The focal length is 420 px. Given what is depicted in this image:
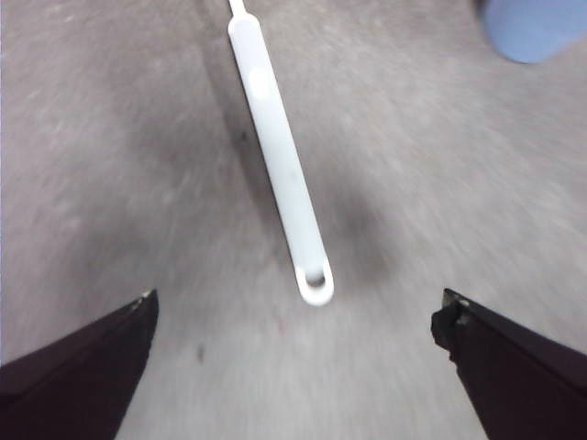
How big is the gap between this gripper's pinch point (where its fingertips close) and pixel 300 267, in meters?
0.097

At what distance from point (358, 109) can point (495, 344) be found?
0.188m

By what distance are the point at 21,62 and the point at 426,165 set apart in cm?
24.7

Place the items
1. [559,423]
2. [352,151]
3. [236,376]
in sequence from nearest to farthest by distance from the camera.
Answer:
[559,423]
[236,376]
[352,151]

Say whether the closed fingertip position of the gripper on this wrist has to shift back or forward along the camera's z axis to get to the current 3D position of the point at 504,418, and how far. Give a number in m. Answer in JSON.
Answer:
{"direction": "back", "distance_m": 0.032}

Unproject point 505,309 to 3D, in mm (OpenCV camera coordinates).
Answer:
(119, 52, 243)

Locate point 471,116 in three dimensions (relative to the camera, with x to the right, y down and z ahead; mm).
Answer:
(111, -67, 271)

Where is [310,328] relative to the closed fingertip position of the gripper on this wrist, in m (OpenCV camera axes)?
(0.006, 0.032, 0.093)

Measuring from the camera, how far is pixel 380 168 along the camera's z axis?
0.254 meters

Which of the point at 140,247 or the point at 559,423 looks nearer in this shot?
the point at 559,423

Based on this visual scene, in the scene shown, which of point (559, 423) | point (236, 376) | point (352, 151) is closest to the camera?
point (559, 423)

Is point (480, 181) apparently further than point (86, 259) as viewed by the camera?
Yes

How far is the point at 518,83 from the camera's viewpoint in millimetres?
283

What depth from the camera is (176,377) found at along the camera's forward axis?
0.694 feet

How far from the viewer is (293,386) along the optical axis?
0.715ft

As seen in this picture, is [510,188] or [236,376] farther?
[510,188]

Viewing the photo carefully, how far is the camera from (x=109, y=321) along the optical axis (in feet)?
0.355

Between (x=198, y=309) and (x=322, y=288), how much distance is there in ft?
0.221

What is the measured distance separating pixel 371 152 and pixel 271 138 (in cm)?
6.3

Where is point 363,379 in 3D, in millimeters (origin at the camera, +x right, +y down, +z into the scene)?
(34, 85, 223)

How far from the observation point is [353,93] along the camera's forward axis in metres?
0.264

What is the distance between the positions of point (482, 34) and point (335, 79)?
4.48 inches

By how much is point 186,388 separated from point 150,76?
178 mm

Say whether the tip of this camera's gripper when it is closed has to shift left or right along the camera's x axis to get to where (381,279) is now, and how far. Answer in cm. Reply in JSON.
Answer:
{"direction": "right", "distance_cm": 4.6}

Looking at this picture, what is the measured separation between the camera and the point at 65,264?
0.715 feet

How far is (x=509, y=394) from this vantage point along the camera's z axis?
0.099 m

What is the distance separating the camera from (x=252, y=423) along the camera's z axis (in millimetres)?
211
